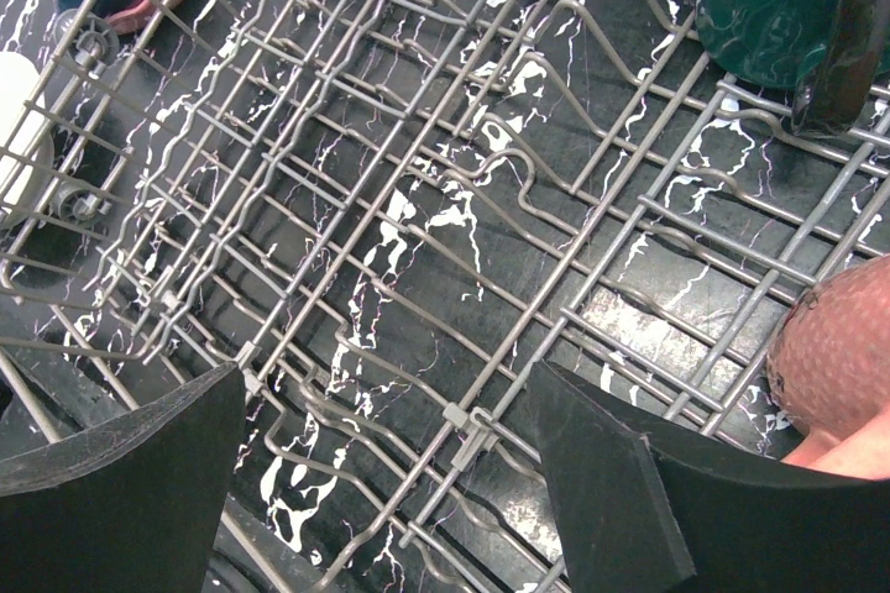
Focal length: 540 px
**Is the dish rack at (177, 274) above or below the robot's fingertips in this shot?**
Above.

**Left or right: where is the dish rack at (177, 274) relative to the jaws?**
Left.

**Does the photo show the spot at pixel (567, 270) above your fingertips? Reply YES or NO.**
YES.

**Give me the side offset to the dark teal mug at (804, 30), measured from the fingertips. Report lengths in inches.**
5.7 in right.

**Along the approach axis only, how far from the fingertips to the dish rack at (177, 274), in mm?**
156 mm.

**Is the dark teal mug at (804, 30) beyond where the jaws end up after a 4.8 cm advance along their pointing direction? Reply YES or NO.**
YES.

